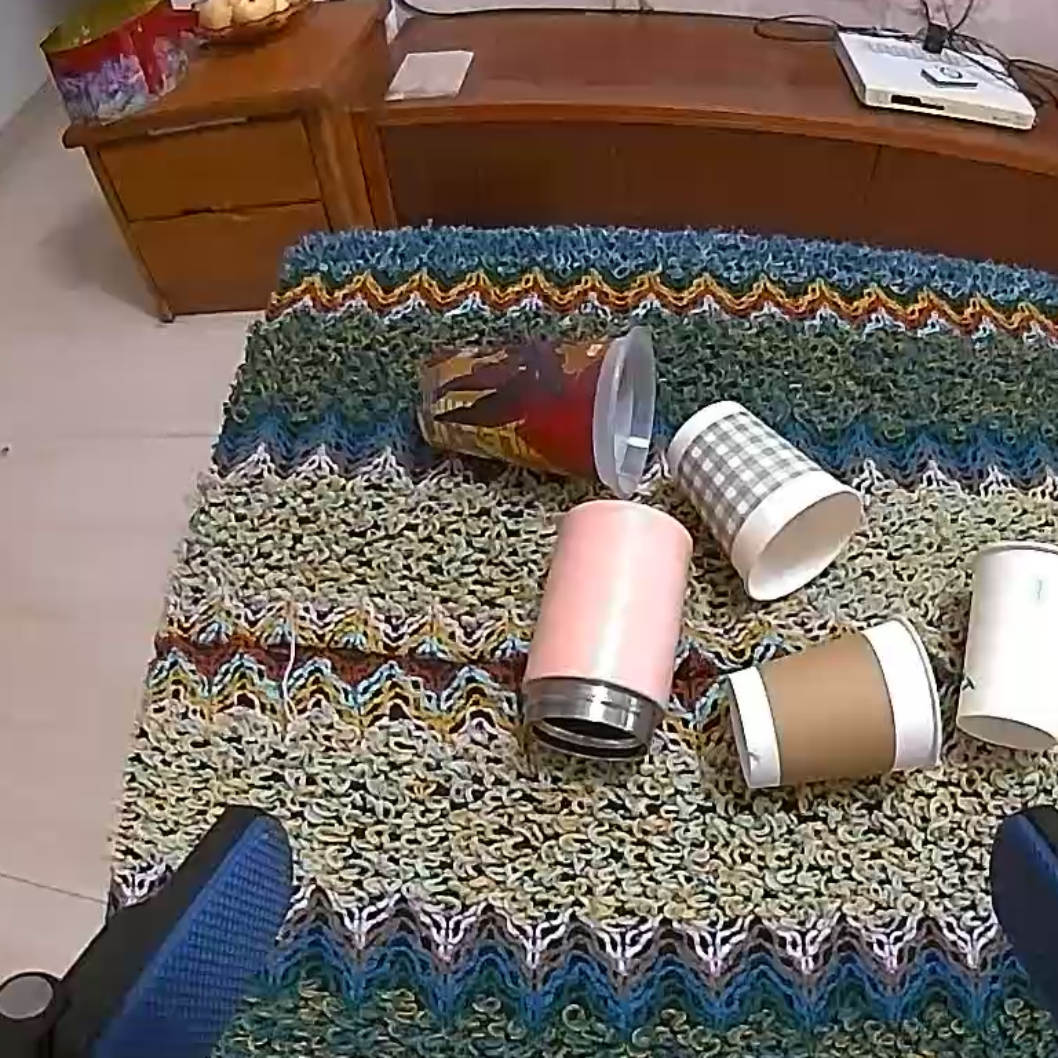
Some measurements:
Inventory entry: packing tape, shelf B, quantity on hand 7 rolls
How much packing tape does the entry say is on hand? 7 rolls
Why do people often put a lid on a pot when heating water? A lid keeps the heat in, so the water boils sooner.
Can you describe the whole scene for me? Several cups and a pink metal container lie on a colourful, shaggy striped rug over a pale floor. Wooden furniture stands behind the rug, with a white electronic device and some cables on top. Blue and black gripper fingers show at the lower edges.
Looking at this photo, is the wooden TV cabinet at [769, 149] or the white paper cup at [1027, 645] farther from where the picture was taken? the wooden TV cabinet
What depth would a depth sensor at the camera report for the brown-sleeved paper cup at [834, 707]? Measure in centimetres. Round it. 35cm
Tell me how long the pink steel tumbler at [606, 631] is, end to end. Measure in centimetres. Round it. 12cm
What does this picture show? It shows a robot gripper's view of a group of cups lying on a multicoloured rug in front of wooden furniture.
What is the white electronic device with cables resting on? It is resting on top of the long wooden cabinet.
